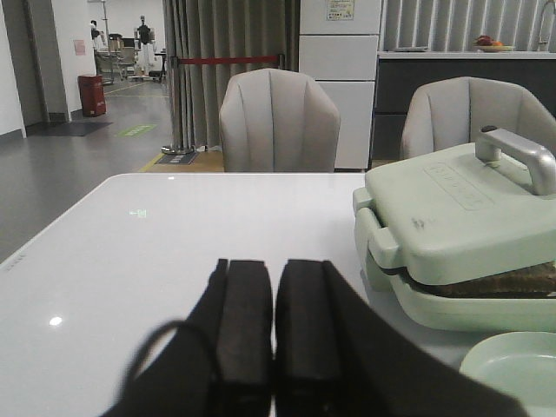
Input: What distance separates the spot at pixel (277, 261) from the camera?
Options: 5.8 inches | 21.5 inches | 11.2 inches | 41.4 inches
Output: 21.5 inches
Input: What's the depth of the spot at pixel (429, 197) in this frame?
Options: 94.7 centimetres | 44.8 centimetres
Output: 44.8 centimetres
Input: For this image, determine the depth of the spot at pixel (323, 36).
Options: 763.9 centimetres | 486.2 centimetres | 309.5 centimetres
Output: 309.5 centimetres
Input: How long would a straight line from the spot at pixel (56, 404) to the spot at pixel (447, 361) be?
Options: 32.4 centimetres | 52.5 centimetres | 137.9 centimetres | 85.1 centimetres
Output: 32.4 centimetres
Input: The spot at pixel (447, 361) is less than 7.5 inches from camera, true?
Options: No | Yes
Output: No
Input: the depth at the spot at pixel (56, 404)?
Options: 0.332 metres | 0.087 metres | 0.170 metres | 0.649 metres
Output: 0.332 metres
